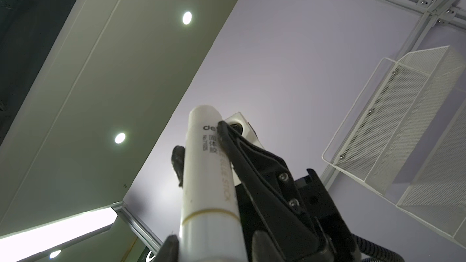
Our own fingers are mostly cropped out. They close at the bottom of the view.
**Question:** my fingertips and the white cylindrical glue stick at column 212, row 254, less than 6 cm apart? Reply YES or NO.
**Answer:** YES.

